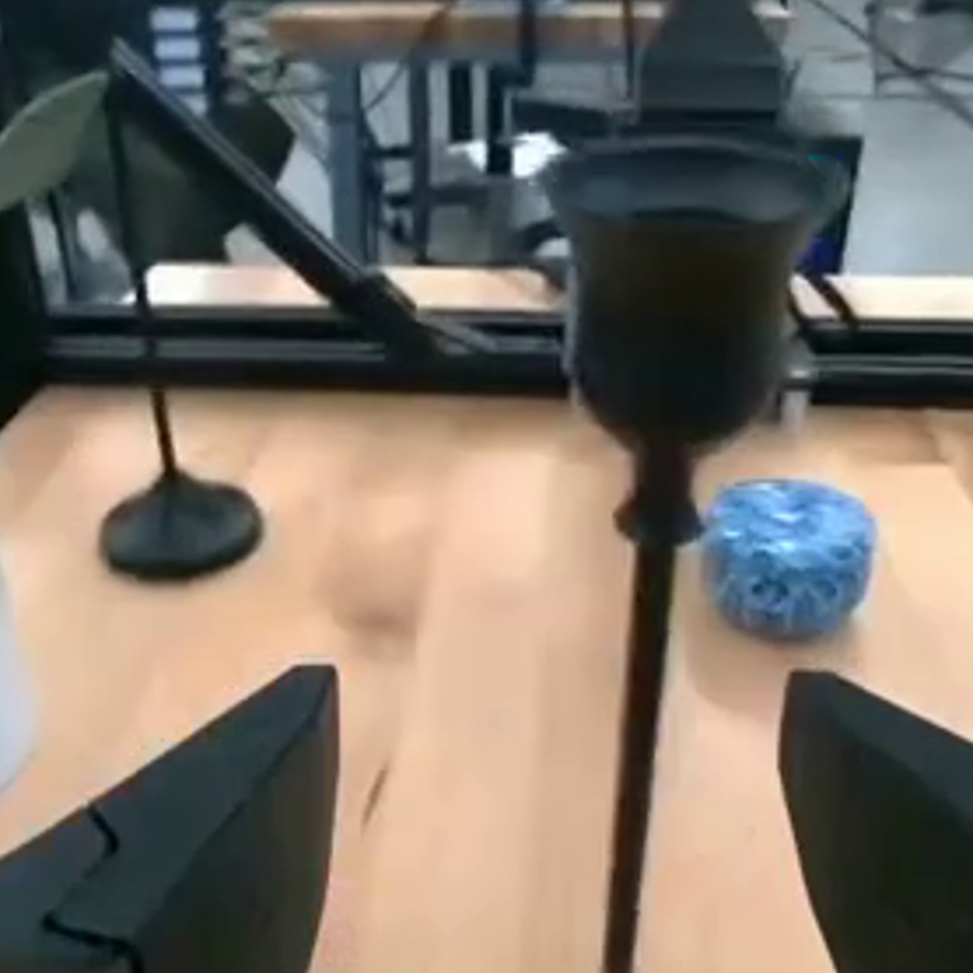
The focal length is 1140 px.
**Question:** Before I do anything, I need to know how wide the blue tin is. Use centimetres.
**Answer:** 5.9 cm

